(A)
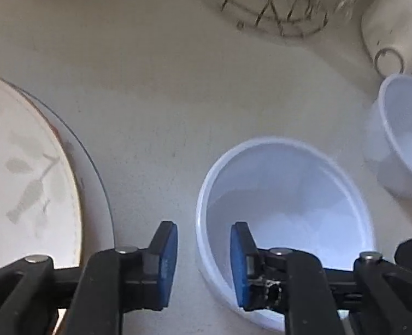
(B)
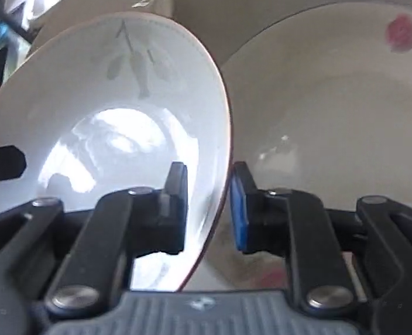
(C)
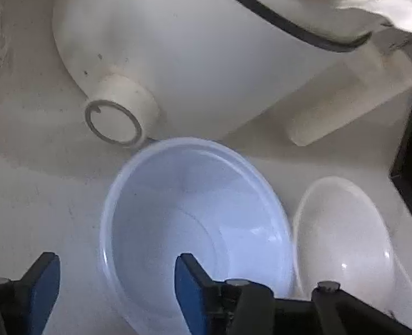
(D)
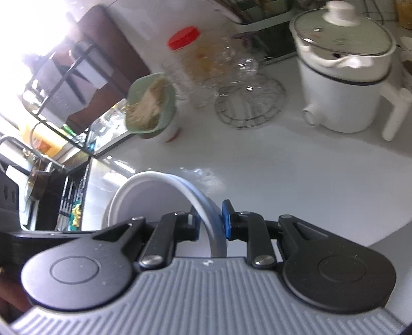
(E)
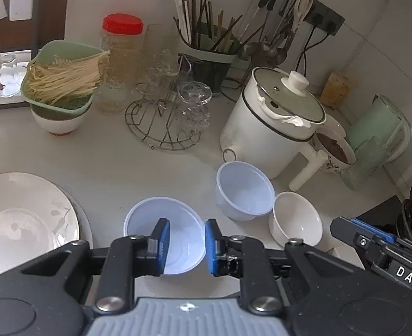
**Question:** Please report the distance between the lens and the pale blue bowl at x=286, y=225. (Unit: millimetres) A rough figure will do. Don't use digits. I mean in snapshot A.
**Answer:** two hundred seventy-three millimetres

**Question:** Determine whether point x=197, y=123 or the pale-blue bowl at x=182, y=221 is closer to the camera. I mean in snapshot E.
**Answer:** the pale-blue bowl at x=182, y=221

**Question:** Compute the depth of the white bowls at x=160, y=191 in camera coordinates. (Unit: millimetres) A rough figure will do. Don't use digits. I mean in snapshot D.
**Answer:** one hundred seventy-one millimetres

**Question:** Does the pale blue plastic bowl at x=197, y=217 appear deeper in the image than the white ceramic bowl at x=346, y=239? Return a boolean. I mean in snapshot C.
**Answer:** false

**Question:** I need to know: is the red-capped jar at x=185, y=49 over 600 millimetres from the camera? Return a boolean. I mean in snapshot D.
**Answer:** false

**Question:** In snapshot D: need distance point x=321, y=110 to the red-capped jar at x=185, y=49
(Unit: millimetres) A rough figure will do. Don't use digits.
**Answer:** three hundred forty-eight millimetres

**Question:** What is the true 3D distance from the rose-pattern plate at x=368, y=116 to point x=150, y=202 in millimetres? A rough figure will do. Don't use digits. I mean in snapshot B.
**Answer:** two hundred eleven millimetres

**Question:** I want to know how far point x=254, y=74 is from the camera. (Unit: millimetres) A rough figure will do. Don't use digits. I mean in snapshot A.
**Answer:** three hundred forty-three millimetres

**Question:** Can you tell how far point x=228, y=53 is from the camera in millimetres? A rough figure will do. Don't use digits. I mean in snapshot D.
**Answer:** three hundred sixty millimetres

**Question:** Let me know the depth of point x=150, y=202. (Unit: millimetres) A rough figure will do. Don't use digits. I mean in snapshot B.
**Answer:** ninety-nine millimetres

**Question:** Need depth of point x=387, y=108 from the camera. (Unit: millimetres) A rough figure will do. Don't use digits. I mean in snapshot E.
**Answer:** six hundred eighty-five millimetres

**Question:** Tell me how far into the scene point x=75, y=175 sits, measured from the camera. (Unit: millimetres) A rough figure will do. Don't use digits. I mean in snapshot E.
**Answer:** four hundred nine millimetres

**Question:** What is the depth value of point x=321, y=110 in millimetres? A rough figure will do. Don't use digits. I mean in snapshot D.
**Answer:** two hundred eighty-six millimetres

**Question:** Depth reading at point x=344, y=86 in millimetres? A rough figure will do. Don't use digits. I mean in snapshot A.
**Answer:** three hundred eighty millimetres

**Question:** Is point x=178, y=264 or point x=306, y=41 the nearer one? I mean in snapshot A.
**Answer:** point x=178, y=264

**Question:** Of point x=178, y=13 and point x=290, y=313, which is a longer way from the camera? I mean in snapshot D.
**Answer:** point x=178, y=13

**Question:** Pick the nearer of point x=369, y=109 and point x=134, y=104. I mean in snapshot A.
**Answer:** point x=134, y=104

